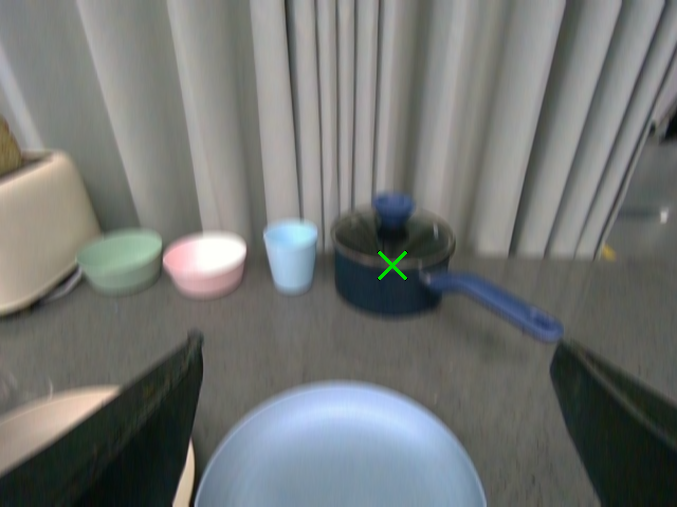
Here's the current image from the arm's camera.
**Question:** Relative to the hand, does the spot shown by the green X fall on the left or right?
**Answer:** right

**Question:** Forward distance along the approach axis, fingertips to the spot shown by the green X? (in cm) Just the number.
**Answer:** 36.6

